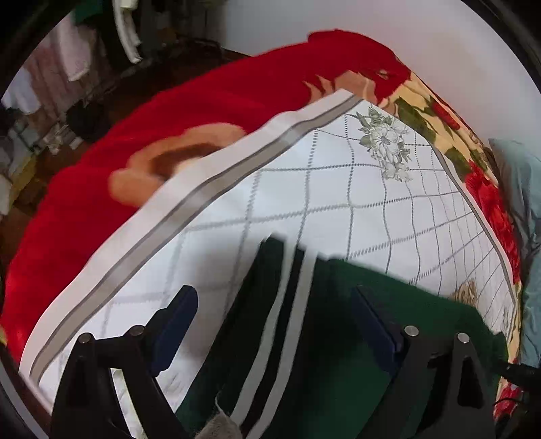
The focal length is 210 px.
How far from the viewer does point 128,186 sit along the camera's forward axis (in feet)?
0.64

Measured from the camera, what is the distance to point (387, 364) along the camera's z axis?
61 mm

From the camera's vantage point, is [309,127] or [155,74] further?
[155,74]

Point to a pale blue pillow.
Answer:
[521,189]

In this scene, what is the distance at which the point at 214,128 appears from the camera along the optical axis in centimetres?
24.4

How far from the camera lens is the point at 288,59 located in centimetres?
35.5

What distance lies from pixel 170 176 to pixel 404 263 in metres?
0.32

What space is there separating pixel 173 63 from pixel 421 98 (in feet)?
4.88

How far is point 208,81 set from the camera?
27.5 centimetres

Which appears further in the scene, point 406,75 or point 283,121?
point 406,75

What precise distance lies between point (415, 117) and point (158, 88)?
4.248 feet

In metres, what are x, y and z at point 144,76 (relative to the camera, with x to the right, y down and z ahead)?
(-0.856, -0.979, 0.883)

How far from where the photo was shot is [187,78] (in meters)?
0.97

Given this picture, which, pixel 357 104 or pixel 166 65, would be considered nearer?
pixel 357 104

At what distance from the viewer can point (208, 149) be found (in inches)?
9.12

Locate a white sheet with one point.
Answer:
(321,189)

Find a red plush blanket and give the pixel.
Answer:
(203, 98)

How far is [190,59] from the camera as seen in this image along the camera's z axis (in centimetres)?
103.4

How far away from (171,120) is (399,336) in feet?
1.06

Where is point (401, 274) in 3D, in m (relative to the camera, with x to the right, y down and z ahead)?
(0.173, 0.067, 0.239)

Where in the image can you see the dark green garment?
(338, 338)
